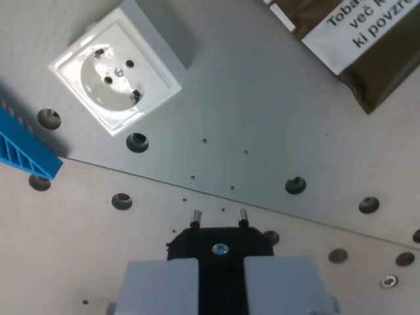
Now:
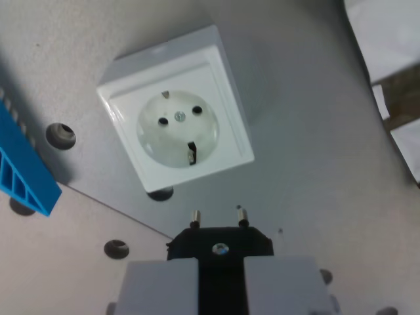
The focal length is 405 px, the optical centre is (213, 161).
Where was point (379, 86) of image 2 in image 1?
[274, 4]
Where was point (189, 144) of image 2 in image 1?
[133, 92]
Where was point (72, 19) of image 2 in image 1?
[27, 25]
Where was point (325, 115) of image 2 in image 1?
[243, 43]
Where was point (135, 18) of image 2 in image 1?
[71, 10]
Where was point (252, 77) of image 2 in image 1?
[174, 28]
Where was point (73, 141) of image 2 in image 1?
[60, 121]
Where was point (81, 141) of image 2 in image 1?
[64, 118]
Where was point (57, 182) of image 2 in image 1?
[58, 157]
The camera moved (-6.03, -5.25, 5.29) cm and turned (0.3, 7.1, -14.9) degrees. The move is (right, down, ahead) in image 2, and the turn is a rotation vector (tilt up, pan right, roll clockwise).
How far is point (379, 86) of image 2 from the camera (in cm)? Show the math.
In image 1: (274, 4)
Lens distortion: small
Corrected for the turn = (274, 4) rotated by (-0.3, -7.1, 14.9) degrees = (261, 23)
Disparity in x = 261 − 379 = -118 px
Pixels from centre = 261 − 213 = 48 px
Depth = (focal length × move right − pixels from centre × move ahead) ÷ disparity = (405 × (-6.03) − 48 × 5.29) ÷ (-118) = (-2442.15 − 253.92) ÷ (-118) = -2696.07 ÷ (-118) = 22.8 cm
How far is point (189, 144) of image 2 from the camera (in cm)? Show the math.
In image 1: (133, 92)
Lens distortion: small
Corrected for the turn = (133, 92) rotated by (-0.3, -7.1, 14.9) degrees = (101, 67)
Disparity in x = 101 − 189 = -88 px
Pixels from centre = 101 − 213 = -112 px
Depth = (focal length × move right − pixels from centre × move ahead) ÷ disparity = (405 × (-6.03) − (-112) × 5.29) ÷ (-88) = (-2442.15 − (-592.48)) ÷ (-88) = -1849.67 ÷ (-88) = 21.0 cm
